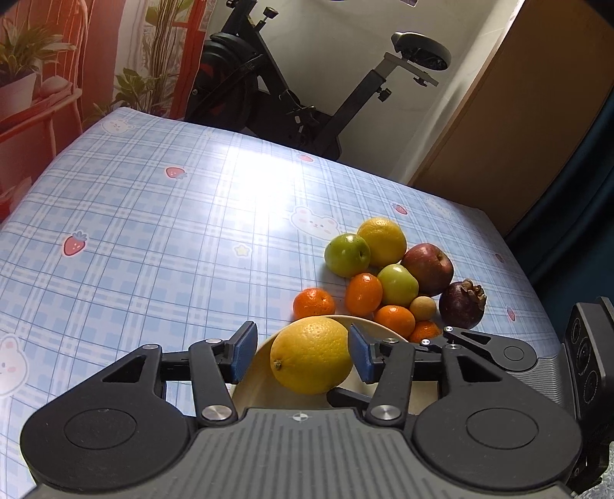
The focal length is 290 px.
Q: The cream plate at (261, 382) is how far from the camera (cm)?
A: The depth is 17.9 cm.
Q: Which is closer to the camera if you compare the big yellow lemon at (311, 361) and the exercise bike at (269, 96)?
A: Pretty sure it's the big yellow lemon.
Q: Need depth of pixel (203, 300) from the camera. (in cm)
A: The depth is 23.5 cm.
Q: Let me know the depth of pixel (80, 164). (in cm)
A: About 27.7 cm.
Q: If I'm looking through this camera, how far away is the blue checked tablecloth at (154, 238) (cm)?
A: The camera is 25.5 cm from the blue checked tablecloth at (154, 238).
